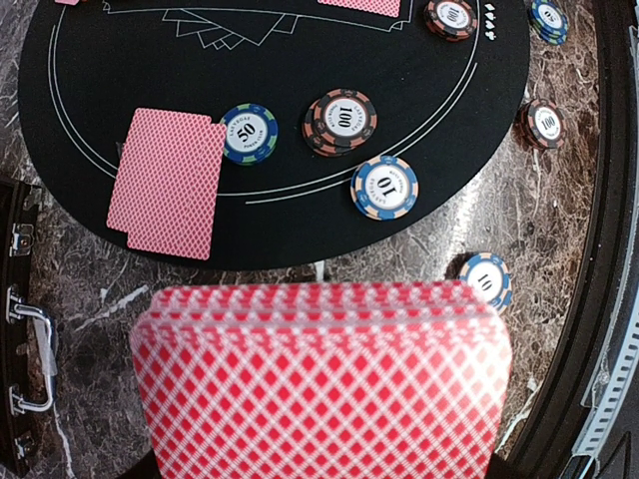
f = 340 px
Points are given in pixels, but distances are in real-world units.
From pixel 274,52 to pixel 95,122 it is 15 cm.
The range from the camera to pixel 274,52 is 22 cm.
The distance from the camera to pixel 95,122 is 22 cm.
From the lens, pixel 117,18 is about 22 cm away.
